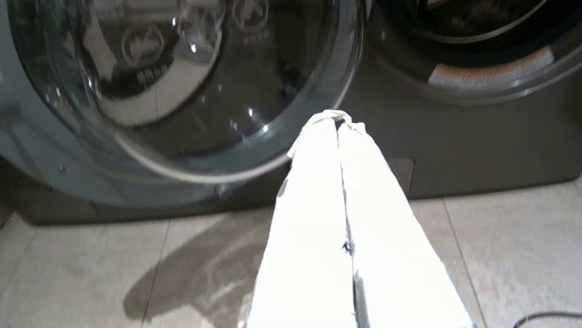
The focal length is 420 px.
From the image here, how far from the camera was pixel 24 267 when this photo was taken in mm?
1037

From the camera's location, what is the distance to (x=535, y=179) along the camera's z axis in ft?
3.373

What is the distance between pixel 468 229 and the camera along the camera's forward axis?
3.258 feet

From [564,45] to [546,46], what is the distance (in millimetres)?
33

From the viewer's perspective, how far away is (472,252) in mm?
947

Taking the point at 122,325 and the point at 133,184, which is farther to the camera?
the point at 122,325

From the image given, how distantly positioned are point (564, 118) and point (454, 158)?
242mm

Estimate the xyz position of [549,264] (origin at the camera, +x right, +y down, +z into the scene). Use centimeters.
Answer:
(55.8, 21.7, 90.9)

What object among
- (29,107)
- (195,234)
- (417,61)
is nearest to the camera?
(29,107)

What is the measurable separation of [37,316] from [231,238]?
1.482 ft

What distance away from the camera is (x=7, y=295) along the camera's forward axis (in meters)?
0.988

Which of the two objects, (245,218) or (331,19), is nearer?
(331,19)

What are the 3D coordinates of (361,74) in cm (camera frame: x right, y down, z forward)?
(13.1, -16.8, 79.7)

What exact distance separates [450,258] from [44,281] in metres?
0.939

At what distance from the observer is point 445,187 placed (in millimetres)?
1026

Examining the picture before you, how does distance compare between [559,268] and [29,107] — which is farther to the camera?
[559,268]

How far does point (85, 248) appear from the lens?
3.473 feet

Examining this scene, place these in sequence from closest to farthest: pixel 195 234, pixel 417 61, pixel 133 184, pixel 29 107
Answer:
pixel 29 107, pixel 133 184, pixel 417 61, pixel 195 234

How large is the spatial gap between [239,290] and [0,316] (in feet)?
1.767

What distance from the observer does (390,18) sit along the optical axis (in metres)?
0.759

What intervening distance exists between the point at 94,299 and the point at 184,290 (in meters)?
0.205

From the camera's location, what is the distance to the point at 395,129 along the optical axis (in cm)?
89.9

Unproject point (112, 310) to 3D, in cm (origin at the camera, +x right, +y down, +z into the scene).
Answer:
(-39.5, 32.3, 93.7)
